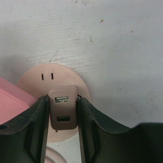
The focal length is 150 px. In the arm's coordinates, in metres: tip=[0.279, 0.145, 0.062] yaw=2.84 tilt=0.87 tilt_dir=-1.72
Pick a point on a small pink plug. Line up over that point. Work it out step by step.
Small pink plug: pixel (62, 115)
Where the gripper would land: (63, 99)
Offset right in the image ~ 0.002 m
Offset up in the image ~ -0.014 m
Image right, in the arm's axes = (cos(yaw), sin(yaw)) = (cos(2.84), sin(2.84)) = (-0.955, 0.297)
Image up, in the arm's axes = (-sin(yaw), cos(yaw)) = (-0.297, -0.955)
Move = offset right * image right + offset up * image up = 0.002 * (-0.955, 0.297) + (-0.014) * (-0.297, -0.955) = (0.002, 0.014) m
New position = tip + move = (0.279, 0.145) + (0.002, 0.014) = (0.281, 0.159) m
Distance to move = sqrt(0.002**2 + 0.014**2) = 0.014 m
Already lined up (within 0.02 m)? 0.014 < 0.02, so yes
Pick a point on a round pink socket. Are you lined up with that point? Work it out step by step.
Round pink socket: pixel (67, 72)
Where the gripper would land: (63, 99)
Offset right in the image ~ 0.000 m
Offset up in the image ~ 0.028 m
Image right, in the arm's axes = (cos(yaw), sin(yaw)) = (cos(2.84), sin(2.84)) = (-0.955, 0.297)
Image up, in the arm's axes = (-sin(yaw), cos(yaw)) = (-0.297, -0.955)
Move = offset right * image right + offset up * image up = 0.000 * (-0.955, 0.297) + 0.028 * (-0.297, -0.955) = (-0.008, -0.027) m
New position = tip + move = (0.279, 0.145) + (-0.008, -0.027) = (0.271, 0.118) m
Distance to move = sqrt((-0.008)**2 + (-0.027)**2) = 0.028 m
Lined up (within 0.02 m)? 0.028 >= 0.02, so no
